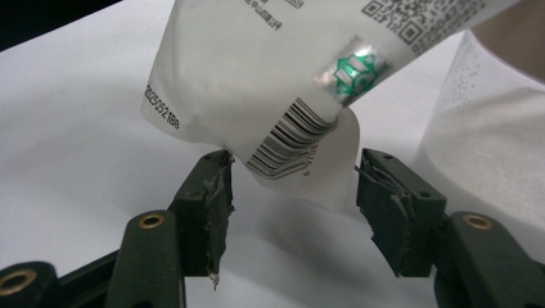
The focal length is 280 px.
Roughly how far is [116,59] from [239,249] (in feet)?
0.771

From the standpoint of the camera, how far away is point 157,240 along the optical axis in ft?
0.196

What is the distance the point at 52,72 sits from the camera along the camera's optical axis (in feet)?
0.853

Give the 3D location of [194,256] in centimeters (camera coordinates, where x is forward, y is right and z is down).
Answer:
(7.3, -2.0, 2.7)

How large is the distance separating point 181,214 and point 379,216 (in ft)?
0.189

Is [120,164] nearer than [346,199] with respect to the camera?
No

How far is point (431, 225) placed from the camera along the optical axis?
7.0 cm

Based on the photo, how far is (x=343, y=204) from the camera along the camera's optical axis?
134mm

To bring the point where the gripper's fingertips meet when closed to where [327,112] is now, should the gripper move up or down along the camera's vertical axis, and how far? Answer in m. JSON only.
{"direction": "up", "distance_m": 0.019}

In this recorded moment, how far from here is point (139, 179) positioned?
0.159 m

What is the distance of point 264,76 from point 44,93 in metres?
0.245

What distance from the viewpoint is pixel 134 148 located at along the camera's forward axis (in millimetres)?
178

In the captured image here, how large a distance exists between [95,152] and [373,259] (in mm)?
174

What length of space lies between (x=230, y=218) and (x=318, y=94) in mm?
82

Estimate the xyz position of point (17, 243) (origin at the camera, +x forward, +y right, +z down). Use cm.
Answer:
(13.8, -12.7, 4.5)

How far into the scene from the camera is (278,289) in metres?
0.112

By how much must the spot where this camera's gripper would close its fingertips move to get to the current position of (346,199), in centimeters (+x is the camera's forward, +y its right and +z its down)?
(2.4, 2.7, 1.6)

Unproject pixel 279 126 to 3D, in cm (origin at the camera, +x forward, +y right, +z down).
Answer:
(8.7, 0.2, -0.8)

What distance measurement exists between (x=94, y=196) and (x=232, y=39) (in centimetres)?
12.4

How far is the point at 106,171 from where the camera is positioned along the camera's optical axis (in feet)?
0.544

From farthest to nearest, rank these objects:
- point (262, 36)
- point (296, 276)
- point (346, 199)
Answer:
1. point (346, 199)
2. point (296, 276)
3. point (262, 36)

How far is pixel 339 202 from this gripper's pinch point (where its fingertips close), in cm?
3.2

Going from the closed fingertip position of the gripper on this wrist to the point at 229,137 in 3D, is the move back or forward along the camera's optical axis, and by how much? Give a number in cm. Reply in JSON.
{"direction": "back", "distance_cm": 3.3}

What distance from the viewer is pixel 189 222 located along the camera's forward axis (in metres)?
0.071

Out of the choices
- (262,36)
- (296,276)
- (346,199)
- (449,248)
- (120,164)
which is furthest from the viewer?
(120,164)

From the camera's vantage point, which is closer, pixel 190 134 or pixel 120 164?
pixel 190 134

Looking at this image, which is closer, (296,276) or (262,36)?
(262,36)
